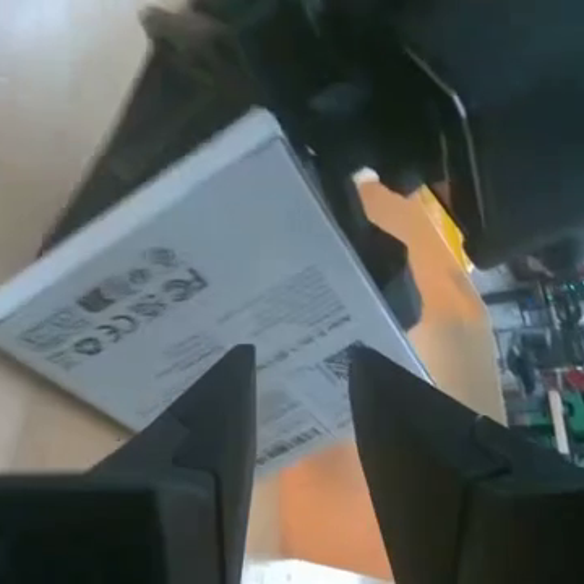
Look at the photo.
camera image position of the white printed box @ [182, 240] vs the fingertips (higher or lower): higher
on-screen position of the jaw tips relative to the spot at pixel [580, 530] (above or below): above
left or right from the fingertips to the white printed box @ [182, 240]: left
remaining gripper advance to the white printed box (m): 0.02
